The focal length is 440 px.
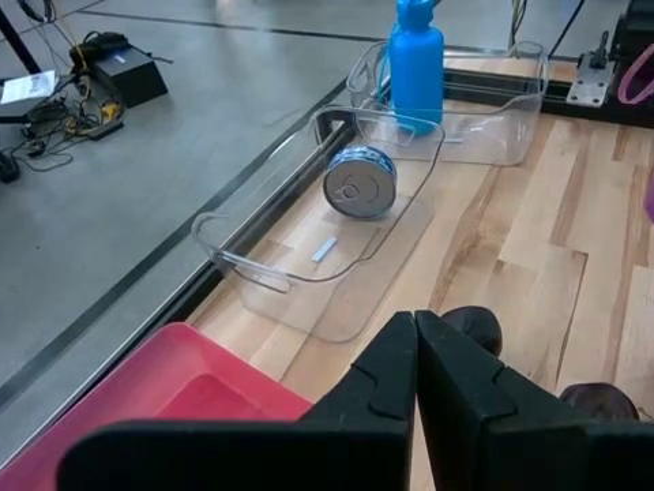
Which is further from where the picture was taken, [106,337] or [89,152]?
[89,152]

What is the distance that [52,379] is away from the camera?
153.7cm

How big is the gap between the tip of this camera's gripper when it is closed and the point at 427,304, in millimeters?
345

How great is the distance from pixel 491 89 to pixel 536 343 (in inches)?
18.83

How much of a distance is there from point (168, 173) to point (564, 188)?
2.13 metres

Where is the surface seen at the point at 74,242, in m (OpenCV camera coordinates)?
(-1.104, -0.014, 2.062)

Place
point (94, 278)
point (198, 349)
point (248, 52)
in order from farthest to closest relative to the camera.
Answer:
point (248, 52)
point (94, 278)
point (198, 349)

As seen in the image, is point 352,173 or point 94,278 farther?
point 94,278

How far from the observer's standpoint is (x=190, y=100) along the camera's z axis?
9.522ft

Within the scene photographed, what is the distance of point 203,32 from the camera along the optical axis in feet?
12.45

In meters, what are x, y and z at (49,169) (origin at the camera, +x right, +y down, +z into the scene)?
(-1.492, -0.409, 2.553)

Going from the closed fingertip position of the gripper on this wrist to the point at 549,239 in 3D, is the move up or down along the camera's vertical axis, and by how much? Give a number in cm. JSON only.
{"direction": "up", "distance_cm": 2.7}

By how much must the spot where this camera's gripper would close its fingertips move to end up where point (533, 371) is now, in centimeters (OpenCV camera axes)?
(15.9, 9.1, 26.0)

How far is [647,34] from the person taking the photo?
0.50 metres

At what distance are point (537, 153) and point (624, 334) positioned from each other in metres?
0.30

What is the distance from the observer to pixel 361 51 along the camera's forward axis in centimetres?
306.4

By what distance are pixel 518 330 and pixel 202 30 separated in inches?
161.30

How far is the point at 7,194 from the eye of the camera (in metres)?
2.45

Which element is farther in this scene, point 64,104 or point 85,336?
point 64,104

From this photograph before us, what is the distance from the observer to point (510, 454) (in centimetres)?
4.9

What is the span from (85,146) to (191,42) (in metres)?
1.45

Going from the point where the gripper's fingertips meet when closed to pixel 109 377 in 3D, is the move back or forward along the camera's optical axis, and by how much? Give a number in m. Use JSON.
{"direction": "forward", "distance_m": 0.263}

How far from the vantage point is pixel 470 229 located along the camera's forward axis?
1.655 ft

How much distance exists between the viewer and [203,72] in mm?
3188

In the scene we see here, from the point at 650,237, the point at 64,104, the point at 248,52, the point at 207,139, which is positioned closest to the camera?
the point at 650,237

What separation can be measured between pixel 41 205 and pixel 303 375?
2.38m

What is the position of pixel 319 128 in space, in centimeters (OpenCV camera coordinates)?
(-1.0, -18.2, 69.8)
